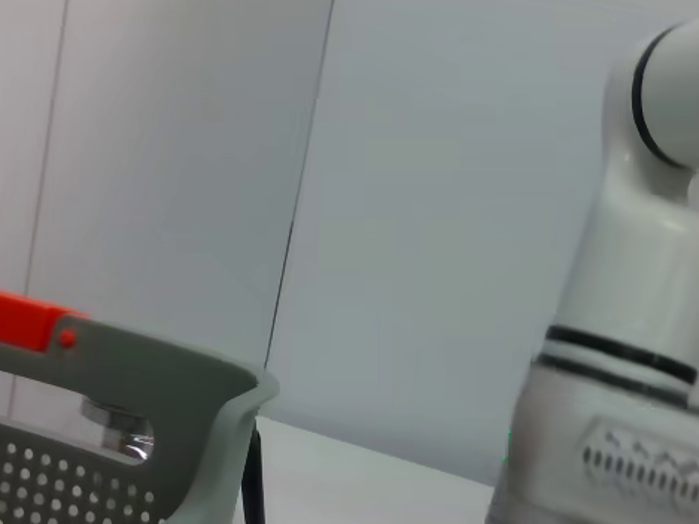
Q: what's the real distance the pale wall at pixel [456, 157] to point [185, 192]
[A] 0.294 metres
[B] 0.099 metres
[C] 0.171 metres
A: [A]
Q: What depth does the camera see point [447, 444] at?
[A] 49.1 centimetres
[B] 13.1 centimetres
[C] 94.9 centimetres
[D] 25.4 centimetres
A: [C]
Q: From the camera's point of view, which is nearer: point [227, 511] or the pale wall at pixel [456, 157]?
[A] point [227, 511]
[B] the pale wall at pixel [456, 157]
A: [A]
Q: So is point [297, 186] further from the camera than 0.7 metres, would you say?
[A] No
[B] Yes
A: [B]
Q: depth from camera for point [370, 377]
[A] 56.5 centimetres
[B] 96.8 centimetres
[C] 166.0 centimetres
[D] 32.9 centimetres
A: [B]
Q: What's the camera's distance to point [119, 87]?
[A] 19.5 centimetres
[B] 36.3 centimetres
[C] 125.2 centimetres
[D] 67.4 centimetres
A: [D]
